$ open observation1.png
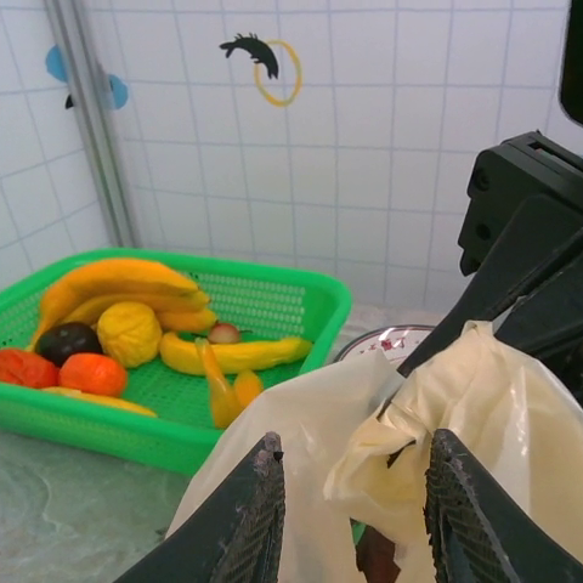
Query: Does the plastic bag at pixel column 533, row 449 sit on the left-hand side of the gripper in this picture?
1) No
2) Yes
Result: 1) No
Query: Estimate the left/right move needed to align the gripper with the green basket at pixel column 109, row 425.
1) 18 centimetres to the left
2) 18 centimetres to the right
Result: 1) 18 centimetres to the left
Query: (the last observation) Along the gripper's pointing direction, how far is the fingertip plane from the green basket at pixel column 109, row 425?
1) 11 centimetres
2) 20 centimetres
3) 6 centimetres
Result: 2) 20 centimetres
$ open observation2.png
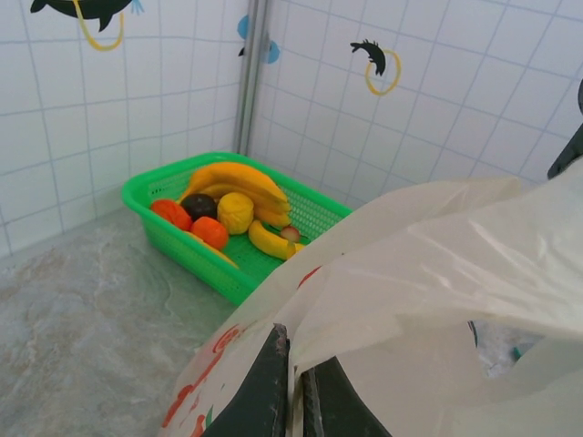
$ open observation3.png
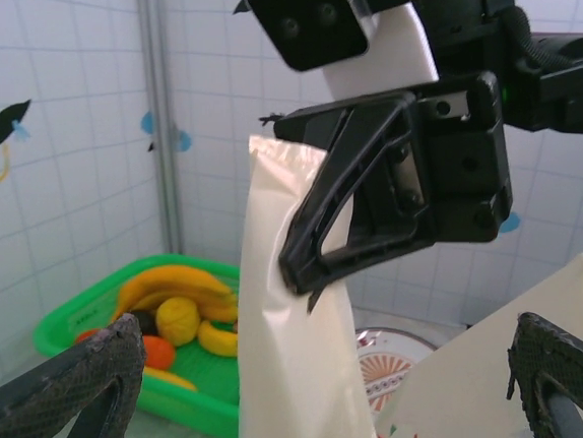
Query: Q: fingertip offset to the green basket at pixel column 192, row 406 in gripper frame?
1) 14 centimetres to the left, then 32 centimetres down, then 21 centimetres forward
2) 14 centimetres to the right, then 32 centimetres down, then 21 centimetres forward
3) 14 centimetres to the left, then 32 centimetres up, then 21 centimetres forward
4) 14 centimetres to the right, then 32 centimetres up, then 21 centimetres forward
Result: 1) 14 centimetres to the left, then 32 centimetres down, then 21 centimetres forward
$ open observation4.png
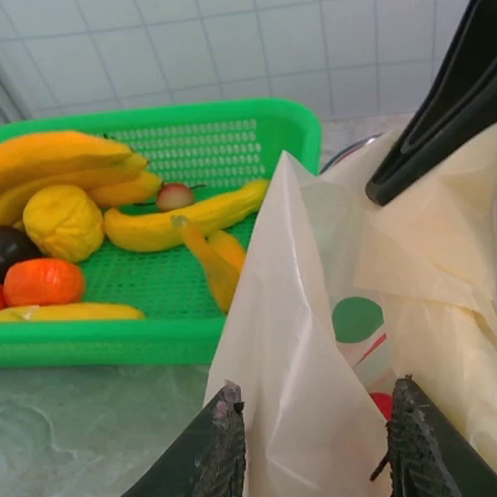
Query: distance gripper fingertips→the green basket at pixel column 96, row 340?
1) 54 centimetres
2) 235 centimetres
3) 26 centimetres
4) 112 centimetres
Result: 3) 26 centimetres
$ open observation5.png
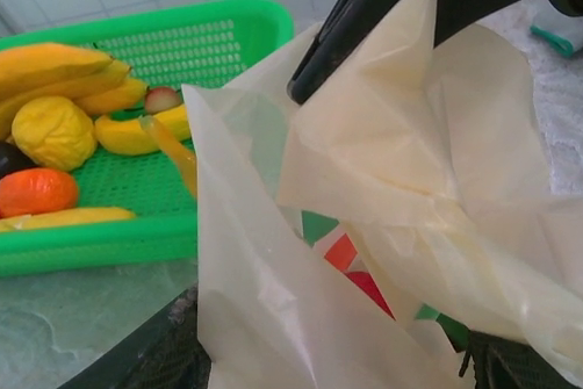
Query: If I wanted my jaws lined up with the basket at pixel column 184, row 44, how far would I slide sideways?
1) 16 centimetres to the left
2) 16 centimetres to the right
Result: 1) 16 centimetres to the left
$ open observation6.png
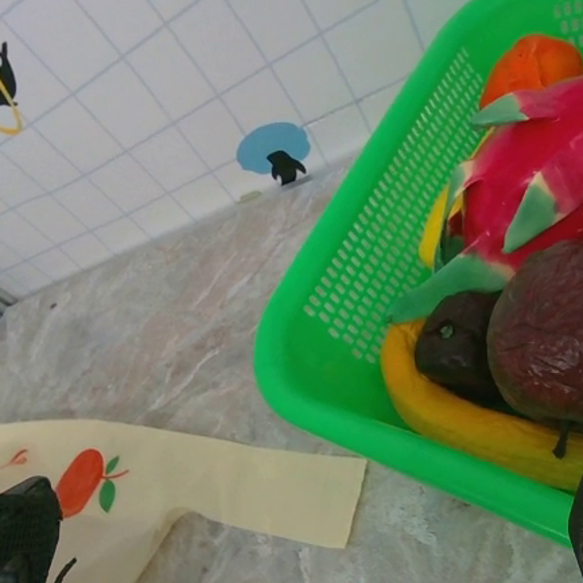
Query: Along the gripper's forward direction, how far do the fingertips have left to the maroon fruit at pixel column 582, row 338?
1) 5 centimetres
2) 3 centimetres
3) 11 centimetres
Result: 3) 11 centimetres
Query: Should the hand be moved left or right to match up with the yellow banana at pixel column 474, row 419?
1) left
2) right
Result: 2) right
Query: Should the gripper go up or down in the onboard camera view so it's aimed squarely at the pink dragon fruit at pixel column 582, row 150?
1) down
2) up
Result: 2) up
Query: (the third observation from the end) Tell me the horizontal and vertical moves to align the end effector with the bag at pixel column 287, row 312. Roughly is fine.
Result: 1 centimetre to the left, then 1 centimetre up
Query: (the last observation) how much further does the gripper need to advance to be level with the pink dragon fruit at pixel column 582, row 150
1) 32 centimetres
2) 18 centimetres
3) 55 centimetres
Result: 2) 18 centimetres
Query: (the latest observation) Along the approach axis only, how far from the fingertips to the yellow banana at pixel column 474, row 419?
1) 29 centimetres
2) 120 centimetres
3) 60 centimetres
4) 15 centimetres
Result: 4) 15 centimetres
